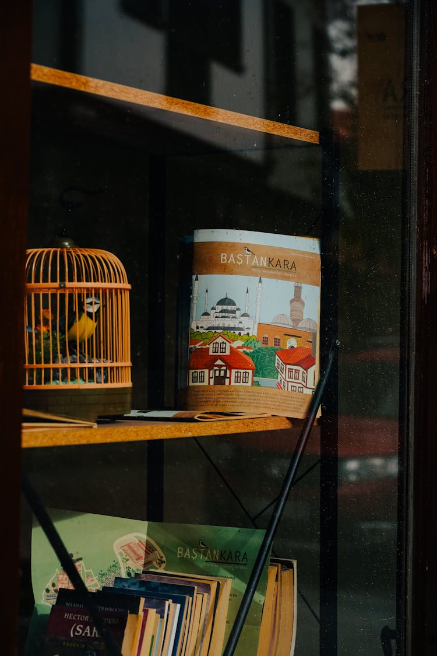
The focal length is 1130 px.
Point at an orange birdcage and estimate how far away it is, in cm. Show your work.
Pixel: (77, 332)
Endpoints: (70, 241), (83, 418)
Size in the image = √((83 - 70)² + (418 - 241)²) = 177 px
Physical size ≈ 25.1 cm
Distance = focal length · physical size / size in the image = 1130 · 25.1 / 177 = 160.2 cm
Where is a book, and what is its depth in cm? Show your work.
Pixel: (253, 323)
Endpoints: (248, 412), (257, 232)
Size in the image = √((257 - 248)² + (412 - 232)²) = 180 px
Physical size ≈ 28.0 cm
Distance = focal length · physical size / size in the image = 1130 · 28.0 / 180 = 175.8 cm
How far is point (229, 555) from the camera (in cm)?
176.5
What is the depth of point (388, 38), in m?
1.785
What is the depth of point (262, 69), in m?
1.753
